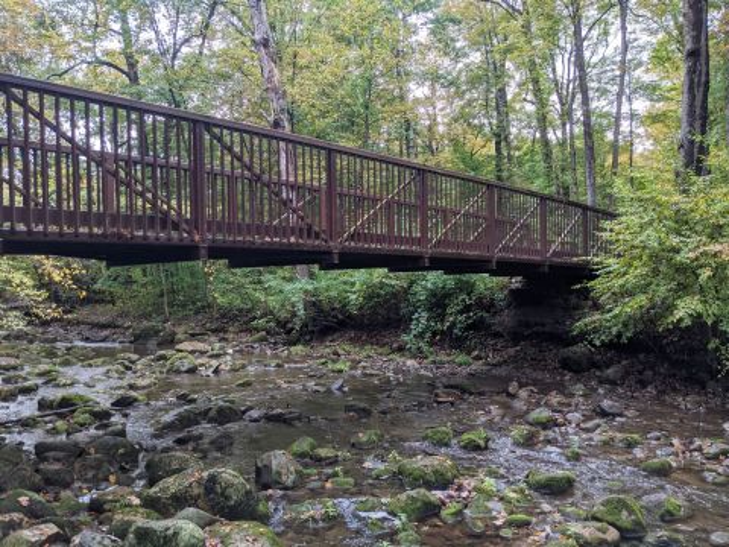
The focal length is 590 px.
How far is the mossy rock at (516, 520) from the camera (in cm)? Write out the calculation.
Edges: (504, 520), (533, 520)
Physical span ≈ 28.6 cm
Span in pixels = 533 - 504 = 29 px
Depth = focal length × physical span / span in pixels = 590 × 28.6 / 29 = 581.9 cm
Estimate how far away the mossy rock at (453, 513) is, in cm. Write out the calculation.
Edges: (440, 512), (463, 512)
Physical span ≈ 23.9 cm
Span in pixels = 463 - 440 = 23 px
Depth = focal length × physical span / span in pixels = 590 × 23.9 / 23 = 613.1 cm
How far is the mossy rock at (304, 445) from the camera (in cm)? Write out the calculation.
Edges: (294, 455), (312, 438)
Physical span ≈ 35.6 cm
Span in pixels = √((312 - 294)² + (455 - 438)²) = 25 px
Depth = focal length × physical span / span in pixels = 590 × 35.6 / 25 = 840.2 cm
